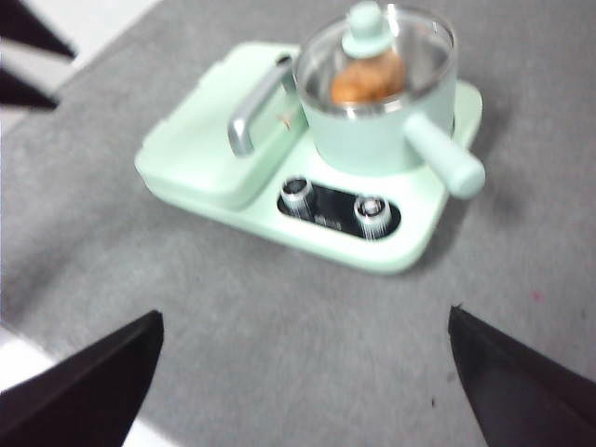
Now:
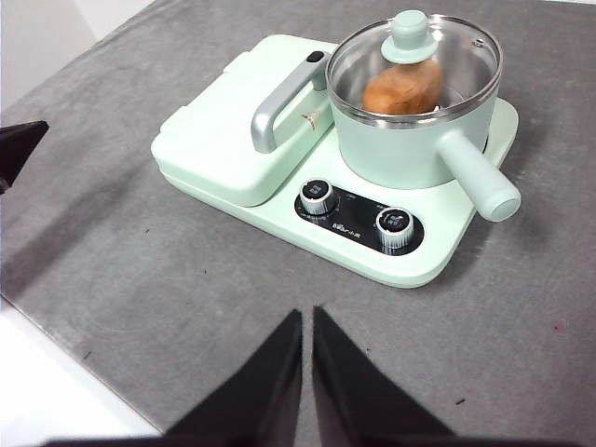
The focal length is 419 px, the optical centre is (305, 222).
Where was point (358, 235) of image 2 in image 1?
[339, 226]
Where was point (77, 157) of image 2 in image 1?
[65, 183]
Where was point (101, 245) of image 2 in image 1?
[94, 264]
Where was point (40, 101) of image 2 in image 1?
[26, 133]
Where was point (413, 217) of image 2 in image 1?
[388, 202]
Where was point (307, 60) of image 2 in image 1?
[276, 64]
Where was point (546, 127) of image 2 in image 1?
[511, 107]
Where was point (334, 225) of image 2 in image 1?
[316, 220]
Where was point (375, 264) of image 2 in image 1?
[359, 253]
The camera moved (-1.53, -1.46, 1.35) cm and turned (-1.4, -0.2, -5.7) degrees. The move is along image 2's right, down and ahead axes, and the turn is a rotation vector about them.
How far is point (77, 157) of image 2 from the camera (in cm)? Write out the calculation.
Same point in image 1: (65, 183)
Lens distortion: small
With the camera's turn undone = (65, 183) rotated by (1.4, 0.2, 5.7) degrees = (72, 149)
Disparity in y = 149 − 157 = -8 px, too small to triangulate
Depth by eye ≈ 64.3 cm
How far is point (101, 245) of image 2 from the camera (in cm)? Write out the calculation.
Same point in image 1: (94, 264)
Lens distortion: small
With the camera's turn undone = (94, 264) rotated by (1.4, 0.2, 5.7) degrees = (94, 233)
Disparity in y = 233 − 245 = -12 px
Pixels from centre = 233 − 222 = 11 px
Depth = (focal length × move down − pixels from centre × move ahead) / disparity = (419 × (-1.46) − 11 × 1.35) / (-12) = (-611.74 − 14.85) / (-12) = -626.59 / (-12) = 52.2 cm
